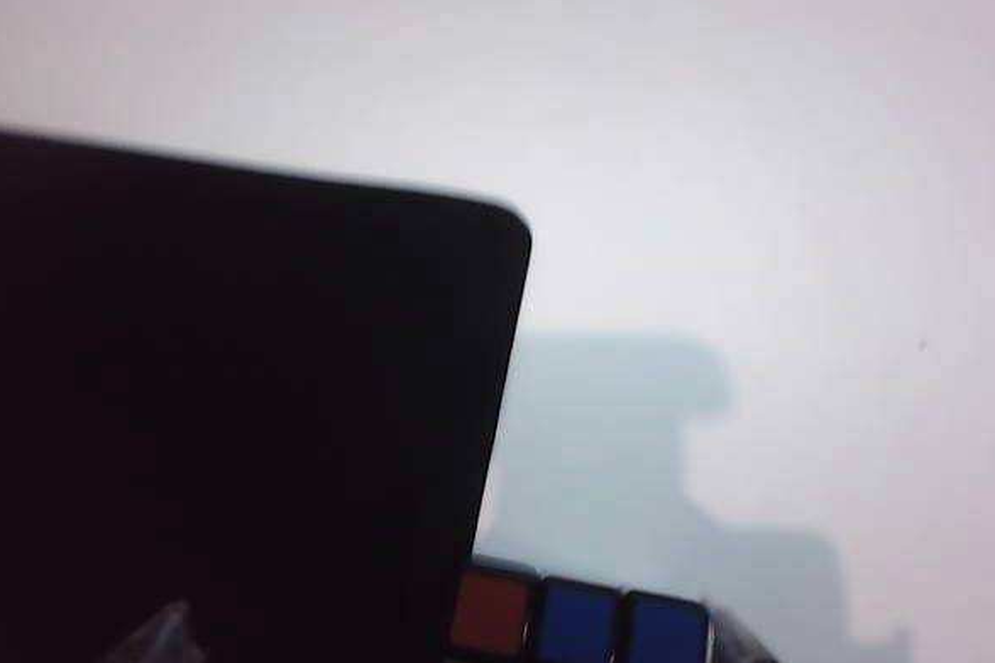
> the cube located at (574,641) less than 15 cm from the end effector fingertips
yes
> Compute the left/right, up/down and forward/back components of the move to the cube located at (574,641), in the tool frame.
right by 2.1 cm, down by 7.2 cm, forward by 4.7 cm
